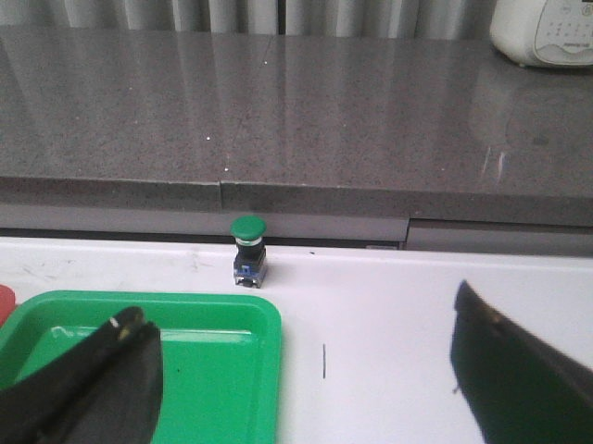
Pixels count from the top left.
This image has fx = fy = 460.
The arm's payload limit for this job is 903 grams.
Which sits further from the lens, the white appliance at 542,32 or pixel 567,321? Answer: The white appliance at 542,32.
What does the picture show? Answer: Two blurry dark gripper fingers are over a white surface with a green tray and a small dark bottle-like object with a green top, in front of a dark speckled counter with part of a white device on it.
Determine whether pixel 90,340 is positioned at a distance of less than 5 centimetres from the camera. Answer: No.
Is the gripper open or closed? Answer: It looks open.
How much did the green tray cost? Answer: Can't tell from the photo.
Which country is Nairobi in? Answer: Kenya.
How far away from the viewer does pixel 200,266 sit? Round it. Answer: 55 centimetres.
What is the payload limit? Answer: The payload limit is 903 grams.
What's the camera's distance to the white table at 388,305? Round it. Answer: 50 centimetres.
